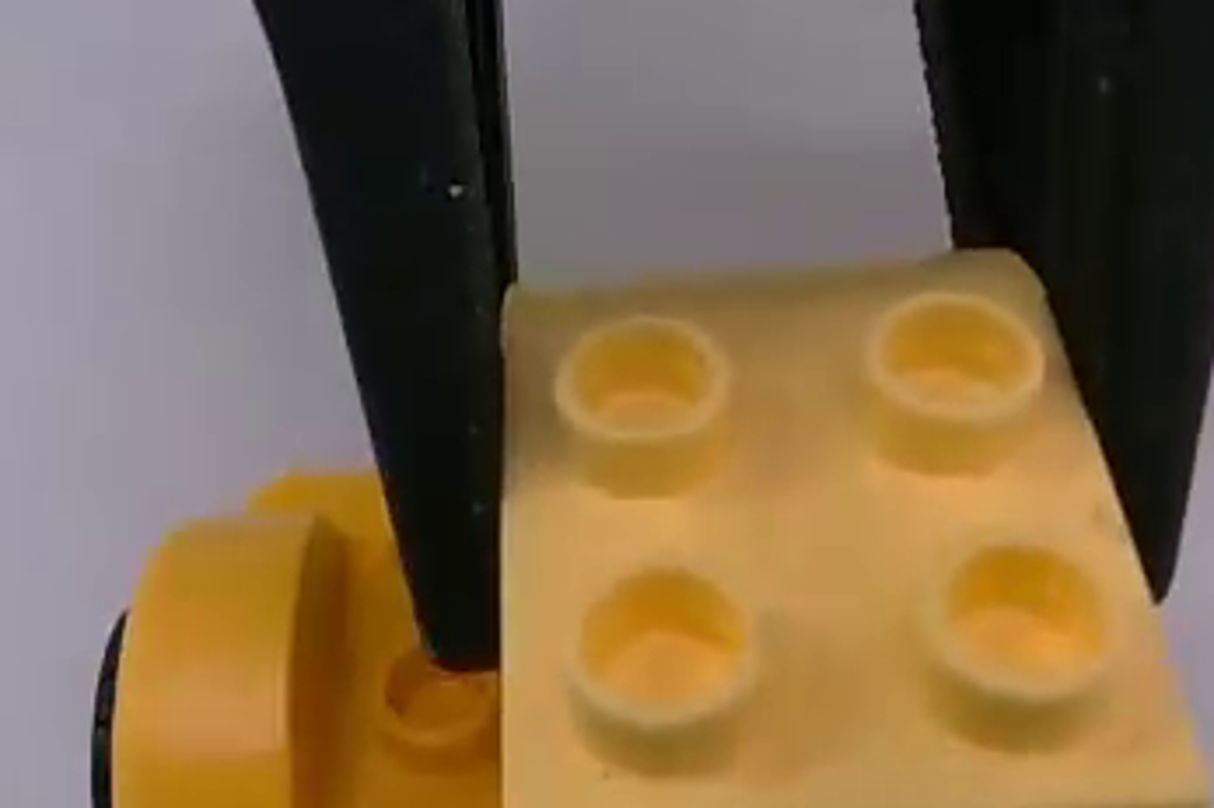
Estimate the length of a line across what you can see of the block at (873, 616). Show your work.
Physical span: about 3.3 cm
Opposite edges: (504, 645), (1146, 595)
Span in pixels = sqrt((1146 - 504)^2 + (645 - 595)^2) = 644 px
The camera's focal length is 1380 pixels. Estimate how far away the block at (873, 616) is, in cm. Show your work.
Distance = focal length * physical span / span in pixels = 1380 * 3.3 / 644 = 7.1 cm
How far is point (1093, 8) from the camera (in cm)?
7.0
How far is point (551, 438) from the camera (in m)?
0.078
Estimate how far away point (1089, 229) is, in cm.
7.4
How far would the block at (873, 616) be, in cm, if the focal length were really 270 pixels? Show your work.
Distance = focal length * physical span / span in pixels = 270 * 3.3 / 644 = 1.4 cm
